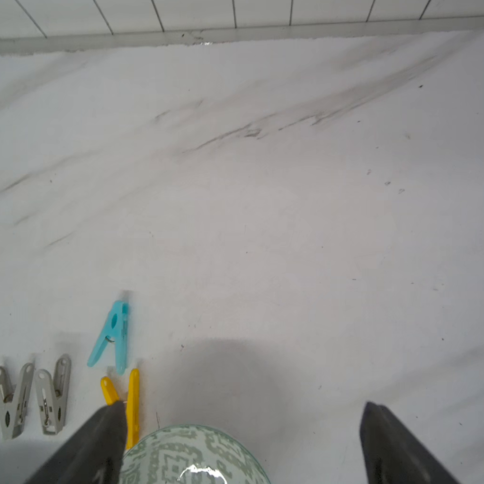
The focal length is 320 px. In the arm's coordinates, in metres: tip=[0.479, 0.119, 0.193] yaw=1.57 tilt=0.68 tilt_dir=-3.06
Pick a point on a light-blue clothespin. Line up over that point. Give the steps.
Light-blue clothespin: at (118, 319)
Spot straight below the gripper: (260, 355)
Error right in the picture ≈ -0.121 m
Error up in the picture ≈ 0.027 m
Picture right, in the arm's axes = (cos(yaw), sin(yaw)) = (cos(1.57), sin(1.57)) = (0.001, 1.000)
Picture up, in the arm's axes = (-sin(yaw), cos(yaw)) = (-1.000, 0.001)
Move = error right × picture right + error up × picture up = -0.121 × (0.001, 1.000) + 0.027 × (-1.000, 0.001) = (-0.027, -0.121) m
New position = tip + move = (0.479, 0.119) + (-0.027, -0.121) = (0.452, -0.002) m
Length of the move = √((-0.027)² + (-0.121)²) = 0.124 m
Lined up to begin with (within 0.02 m)? 0.124 ≥ 0.02, so no
